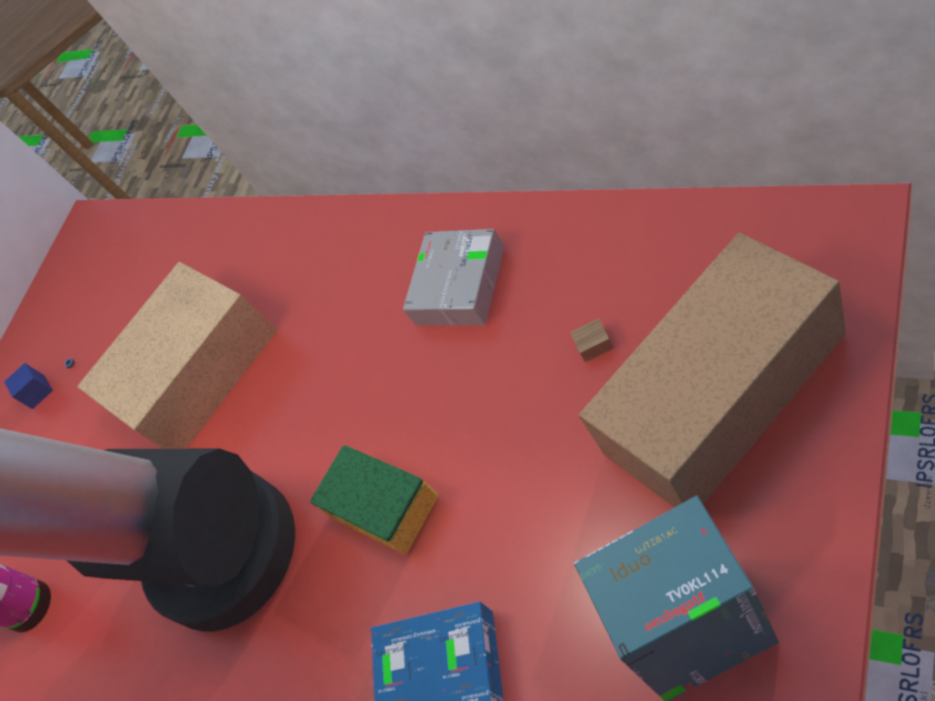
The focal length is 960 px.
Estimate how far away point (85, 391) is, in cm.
91.3
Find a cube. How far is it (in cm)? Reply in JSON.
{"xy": [28, 386], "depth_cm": 101.3}
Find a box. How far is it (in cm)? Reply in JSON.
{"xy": [676, 601], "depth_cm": 54.7}
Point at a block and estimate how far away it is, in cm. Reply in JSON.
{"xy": [592, 340], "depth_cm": 78.7}
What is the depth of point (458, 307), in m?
0.840
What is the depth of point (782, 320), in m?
0.665
